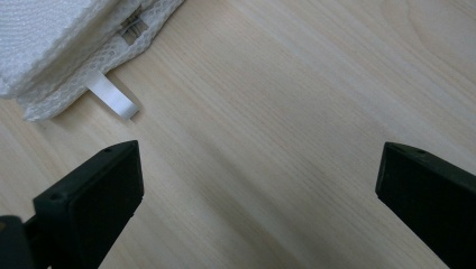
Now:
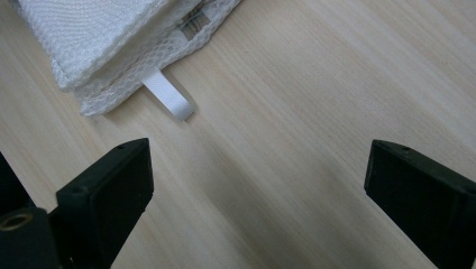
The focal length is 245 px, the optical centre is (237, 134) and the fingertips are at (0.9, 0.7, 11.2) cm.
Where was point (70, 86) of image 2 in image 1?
[11, 93]
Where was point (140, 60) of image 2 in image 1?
[83, 66]
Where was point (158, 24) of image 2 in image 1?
[98, 29]
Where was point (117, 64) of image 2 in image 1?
[59, 69]
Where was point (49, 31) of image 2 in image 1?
out of view
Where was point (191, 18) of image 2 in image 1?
[130, 25]
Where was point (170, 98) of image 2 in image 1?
[115, 100]
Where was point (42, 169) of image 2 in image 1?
out of view
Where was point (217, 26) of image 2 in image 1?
[156, 31]
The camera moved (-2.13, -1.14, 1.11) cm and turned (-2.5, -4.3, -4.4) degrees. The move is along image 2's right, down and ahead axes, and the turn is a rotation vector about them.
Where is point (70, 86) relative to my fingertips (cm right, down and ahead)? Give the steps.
In image 1: (11, 93)
Lens distortion: small
Corrected for the turn = (11, 93) rotated by (2.5, 4.3, 4.4) degrees = (45, 69)
Shift in x = 45 - 70 = -25 px
Pixels from centre = 45 - 237 = -192 px
Depth = (focal length * move right - pixels from centre * move ahead) / shift = (245 * (-2.13) - (-192) * 1.11) / (-25) = (-521.85 - (-213.12)) / (-25) = -308.73 / (-25) = 12.3 cm
Right of the camera = (x - centre x) * depth / focal length = (70 - 237) * 12.3 / 245 = -8.4 cm
Down from the camera = (y - centre y) * depth / focal length = (86 - 134) * 12.3 / 245 = -2.4 cm
Offset = (right, down, depth) - fingertips = (-8.4, -2.4, 12.3) - (0.9, 0.7, 11.2) = (-9.3, -3.1, 1.1) cm
Between the fingers? no
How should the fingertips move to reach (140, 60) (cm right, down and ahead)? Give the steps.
In image 1: (83, 66)
Lens distortion: small
Corrected for the turn = (83, 66) rotated by (2.5, 4.3, 4.4) degrees = (111, 47)
Shift in x = 111 - 140 = -29 px
Pixels from centre = 111 - 237 = -126 px
Depth = (focal length * move right - pixels from centre * move ahead) / shift = (245 * (-2.13) - (-126) * 1.11) / (-29) = (-521.85 - (-139.86)) / (-29) = -381.99 / (-29) = 13.2 cm
Right of the camera = (x - centre x) * depth / focal length = (140 - 237) * 13.2 / 245 = -5.2 cm
Down from the camera = (y - centre y) * depth / focal length = (60 - 134) * 13.2 / 245 = -4.0 cm
Offset = (right, down, depth) - fingertips = (-5.2, -4.0, 13.2) - (0.9, 0.7, 11.2) = (-6.1, -4.7, 2.0) cm
Between the fingers? no
